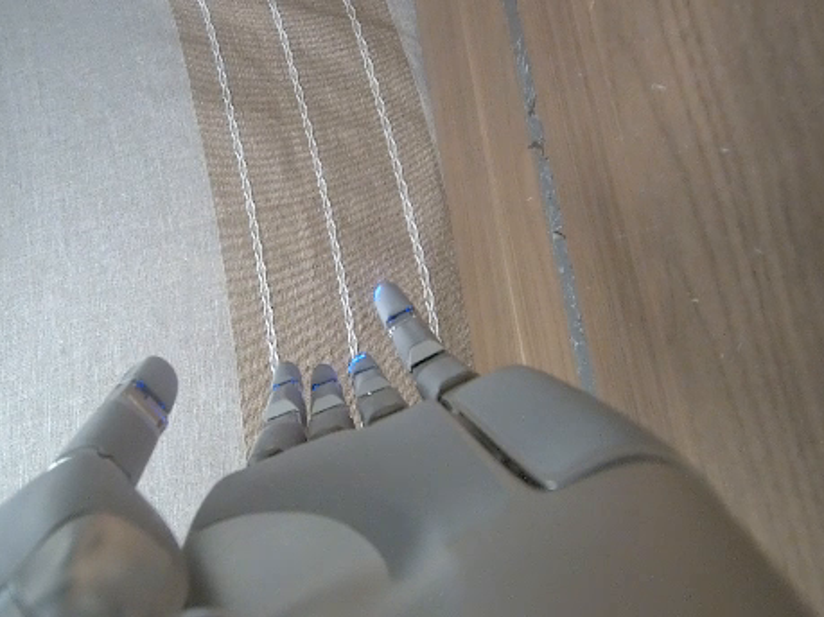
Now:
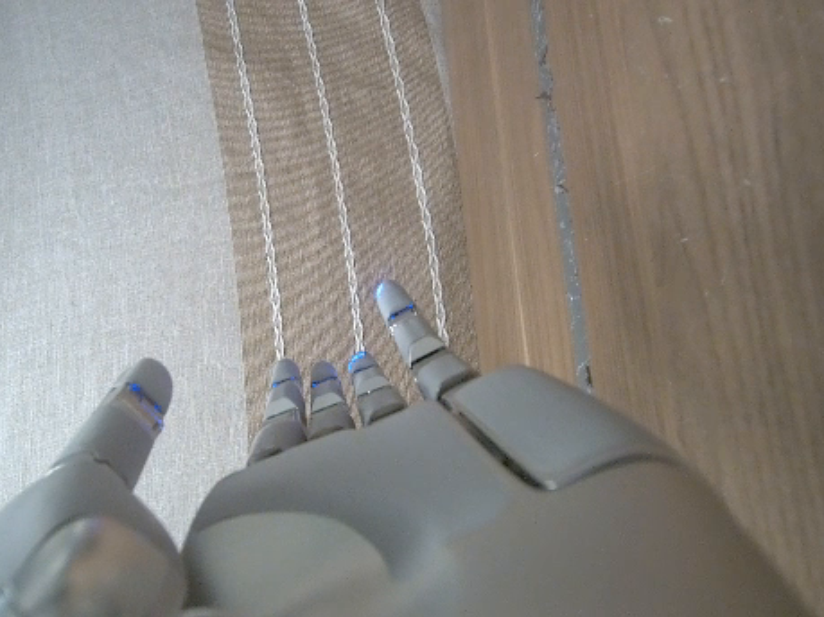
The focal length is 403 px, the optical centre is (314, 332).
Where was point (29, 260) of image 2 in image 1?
[18, 309]
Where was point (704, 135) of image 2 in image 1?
[709, 201]
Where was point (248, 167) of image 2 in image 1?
[240, 208]
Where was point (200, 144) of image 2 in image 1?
[190, 187]
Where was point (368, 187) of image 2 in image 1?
[360, 225]
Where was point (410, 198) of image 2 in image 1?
[401, 232]
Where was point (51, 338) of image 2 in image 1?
[41, 388]
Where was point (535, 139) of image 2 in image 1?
[528, 184]
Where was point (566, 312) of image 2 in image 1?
[571, 357]
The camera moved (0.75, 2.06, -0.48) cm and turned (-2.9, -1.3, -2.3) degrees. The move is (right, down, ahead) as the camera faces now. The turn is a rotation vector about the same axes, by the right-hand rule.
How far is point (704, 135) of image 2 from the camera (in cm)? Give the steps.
Match in image 1: (709, 201)
Lens distortion: small, but non-square pixels can throw off triangulation
Depth ≈ 14.5 cm
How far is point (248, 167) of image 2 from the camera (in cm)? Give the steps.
Match in image 1: (240, 208)
Lens distortion: small, but non-square pixels can throw off triangulation
Depth ≈ 55.7 cm
